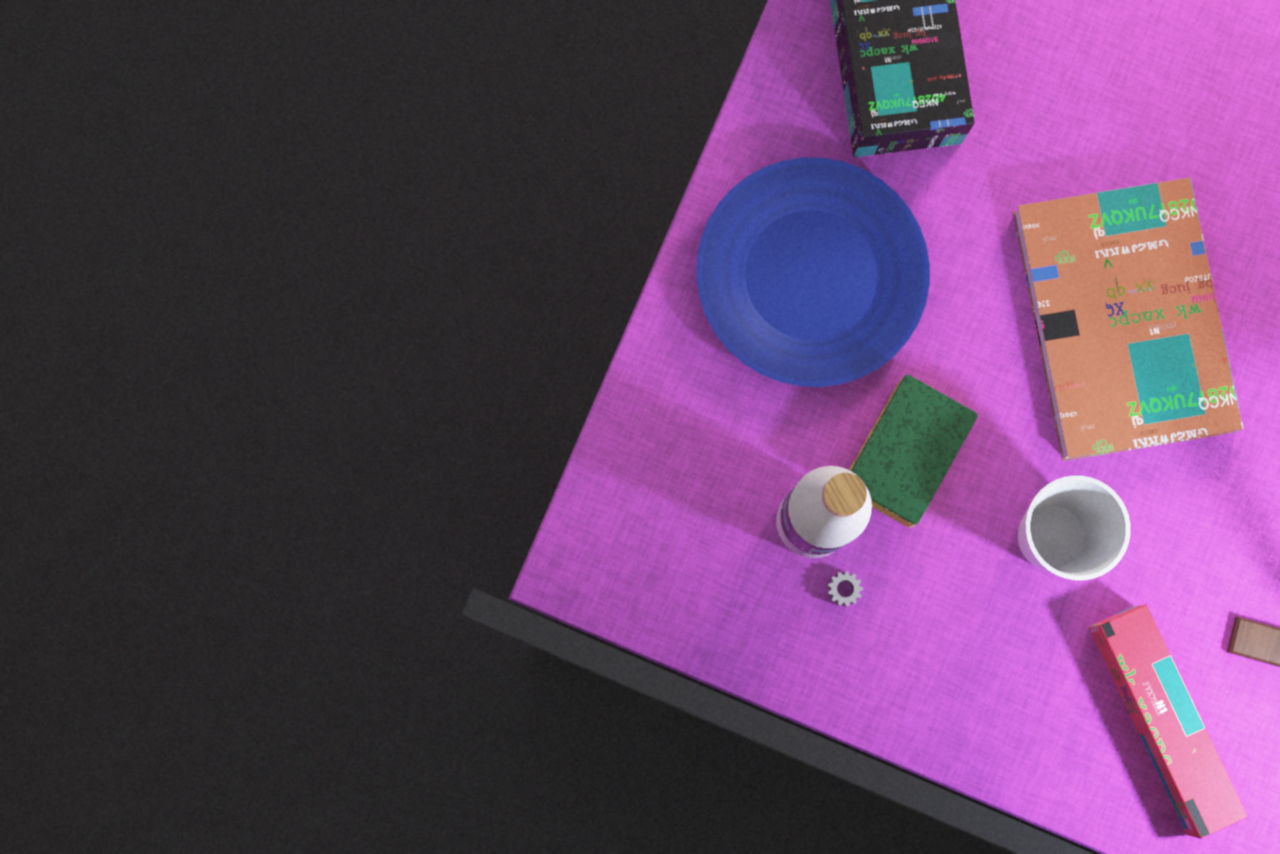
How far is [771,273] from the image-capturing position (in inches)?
63.77

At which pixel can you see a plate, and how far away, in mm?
(813, 272), 1620 mm

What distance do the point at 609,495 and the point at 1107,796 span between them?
0.468 metres

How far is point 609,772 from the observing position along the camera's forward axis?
8.136ft

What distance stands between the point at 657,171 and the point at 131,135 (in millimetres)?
696

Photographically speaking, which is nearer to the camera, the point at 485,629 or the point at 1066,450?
the point at 1066,450

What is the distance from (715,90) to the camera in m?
2.598

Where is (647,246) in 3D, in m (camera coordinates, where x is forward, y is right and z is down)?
(2.570, 0.010, -0.237)

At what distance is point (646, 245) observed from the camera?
2.570 m

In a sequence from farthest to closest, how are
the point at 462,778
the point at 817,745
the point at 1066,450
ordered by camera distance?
the point at 462,778 → the point at 1066,450 → the point at 817,745

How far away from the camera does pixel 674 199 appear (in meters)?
2.578

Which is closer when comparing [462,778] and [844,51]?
[844,51]

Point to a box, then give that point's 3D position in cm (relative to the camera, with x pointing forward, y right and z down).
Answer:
(1168, 722), at (154.0, 41.6, 23.3)

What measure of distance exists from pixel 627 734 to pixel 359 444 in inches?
20.01

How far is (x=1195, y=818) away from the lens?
153.0 centimetres

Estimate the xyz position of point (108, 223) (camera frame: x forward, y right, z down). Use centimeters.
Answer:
(256.6, -69.8, -26.7)

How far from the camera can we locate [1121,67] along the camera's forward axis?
1651mm

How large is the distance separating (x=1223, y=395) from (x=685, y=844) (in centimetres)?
111.7

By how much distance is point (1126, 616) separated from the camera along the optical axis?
155.0 cm
